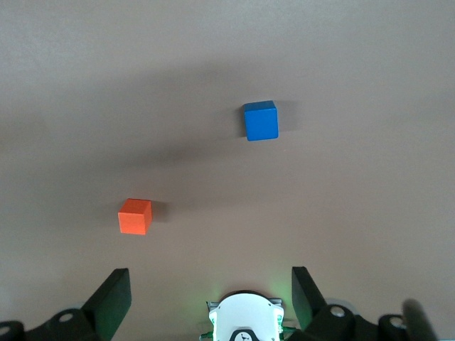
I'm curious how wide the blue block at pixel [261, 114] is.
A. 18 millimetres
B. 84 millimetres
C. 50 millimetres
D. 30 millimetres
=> C. 50 millimetres
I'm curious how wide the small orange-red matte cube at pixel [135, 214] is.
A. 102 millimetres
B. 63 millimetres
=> B. 63 millimetres
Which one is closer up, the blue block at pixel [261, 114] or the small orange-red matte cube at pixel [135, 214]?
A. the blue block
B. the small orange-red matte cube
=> A. the blue block
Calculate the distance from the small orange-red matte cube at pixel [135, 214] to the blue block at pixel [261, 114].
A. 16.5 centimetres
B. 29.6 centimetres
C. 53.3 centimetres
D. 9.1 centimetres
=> B. 29.6 centimetres
